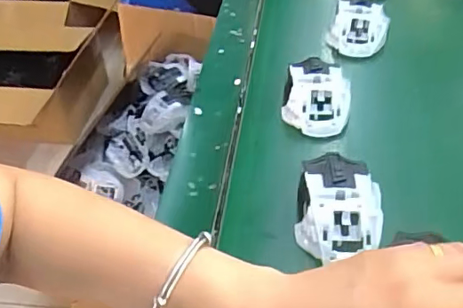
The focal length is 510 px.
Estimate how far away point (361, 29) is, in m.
0.594
